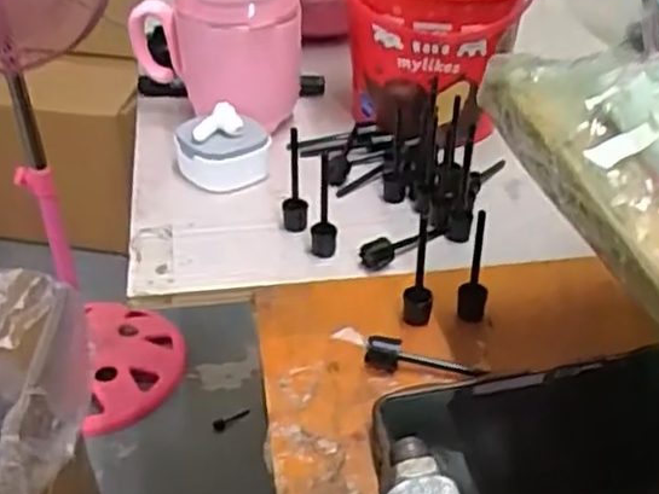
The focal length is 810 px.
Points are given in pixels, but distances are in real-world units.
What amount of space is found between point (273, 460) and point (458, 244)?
191mm

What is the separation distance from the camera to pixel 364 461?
34.1 centimetres

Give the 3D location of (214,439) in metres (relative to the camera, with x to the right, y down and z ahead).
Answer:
(-0.174, 0.295, 1.262)

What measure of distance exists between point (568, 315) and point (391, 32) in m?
0.22

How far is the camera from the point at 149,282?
0.45m

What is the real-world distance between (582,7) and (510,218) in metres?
0.40

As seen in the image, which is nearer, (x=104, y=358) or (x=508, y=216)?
(x=508, y=216)

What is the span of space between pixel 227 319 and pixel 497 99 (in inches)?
44.02

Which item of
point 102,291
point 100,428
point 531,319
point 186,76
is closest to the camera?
point 531,319

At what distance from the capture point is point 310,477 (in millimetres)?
335

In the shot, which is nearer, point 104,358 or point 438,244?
point 438,244

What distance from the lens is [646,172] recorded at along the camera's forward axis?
0.27 meters

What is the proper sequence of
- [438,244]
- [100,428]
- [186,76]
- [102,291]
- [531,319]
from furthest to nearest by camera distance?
[102,291], [100,428], [186,76], [438,244], [531,319]

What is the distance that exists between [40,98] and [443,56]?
1.10 meters

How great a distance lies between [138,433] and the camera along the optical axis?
1275 mm

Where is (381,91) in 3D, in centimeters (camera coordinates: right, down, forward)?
(3.6, -10.5, 55.3)

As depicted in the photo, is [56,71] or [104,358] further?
[56,71]

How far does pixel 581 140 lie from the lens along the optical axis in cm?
28.9

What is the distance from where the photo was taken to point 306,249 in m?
0.47

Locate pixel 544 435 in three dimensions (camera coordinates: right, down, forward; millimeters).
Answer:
(90, 79, 329)

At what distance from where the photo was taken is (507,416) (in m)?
0.34

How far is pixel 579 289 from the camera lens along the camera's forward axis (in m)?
0.42

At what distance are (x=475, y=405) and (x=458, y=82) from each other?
0.26 m
